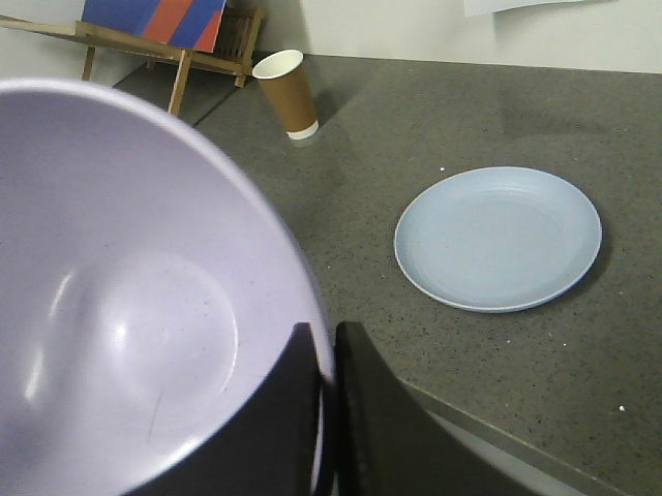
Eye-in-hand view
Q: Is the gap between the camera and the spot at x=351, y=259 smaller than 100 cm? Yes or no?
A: yes
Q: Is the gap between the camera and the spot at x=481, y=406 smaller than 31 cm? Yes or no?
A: no
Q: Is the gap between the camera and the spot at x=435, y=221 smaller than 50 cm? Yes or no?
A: no
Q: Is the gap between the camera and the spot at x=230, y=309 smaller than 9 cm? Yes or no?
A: no
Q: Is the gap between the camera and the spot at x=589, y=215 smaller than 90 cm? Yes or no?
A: yes
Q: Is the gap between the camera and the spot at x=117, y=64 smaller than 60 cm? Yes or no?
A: no
